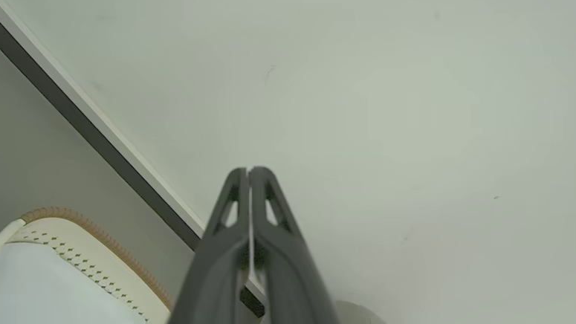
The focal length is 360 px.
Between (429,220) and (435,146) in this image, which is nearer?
(435,146)

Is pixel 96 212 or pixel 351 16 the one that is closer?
pixel 351 16

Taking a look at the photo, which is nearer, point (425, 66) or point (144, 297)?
point (144, 297)

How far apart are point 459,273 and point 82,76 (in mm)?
828

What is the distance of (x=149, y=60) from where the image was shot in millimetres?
548

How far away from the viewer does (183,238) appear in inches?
30.77

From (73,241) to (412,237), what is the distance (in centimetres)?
60.5

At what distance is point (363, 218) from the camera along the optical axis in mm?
724

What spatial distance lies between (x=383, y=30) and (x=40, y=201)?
56.7 centimetres

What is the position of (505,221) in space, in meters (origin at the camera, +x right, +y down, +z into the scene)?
(0.398, 0.110, 0.714)

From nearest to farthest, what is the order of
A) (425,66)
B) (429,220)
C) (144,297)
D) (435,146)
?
1. (144,297)
2. (425,66)
3. (435,146)
4. (429,220)

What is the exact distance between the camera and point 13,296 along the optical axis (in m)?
0.376

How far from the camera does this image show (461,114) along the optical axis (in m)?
0.592

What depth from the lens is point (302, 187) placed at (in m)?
0.687

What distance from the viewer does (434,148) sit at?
2.065 ft

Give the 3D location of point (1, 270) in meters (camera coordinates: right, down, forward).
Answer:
(-0.324, 0.124, 0.371)

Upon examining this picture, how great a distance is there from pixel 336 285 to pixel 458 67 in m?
0.531

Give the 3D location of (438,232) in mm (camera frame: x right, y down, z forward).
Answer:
(288, 136, 738)

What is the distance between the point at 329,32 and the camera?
522 millimetres

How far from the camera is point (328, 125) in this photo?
608 millimetres

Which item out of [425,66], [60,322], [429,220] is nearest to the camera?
[60,322]

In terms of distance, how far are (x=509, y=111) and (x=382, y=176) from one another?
215mm

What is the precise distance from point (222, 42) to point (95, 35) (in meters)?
0.203
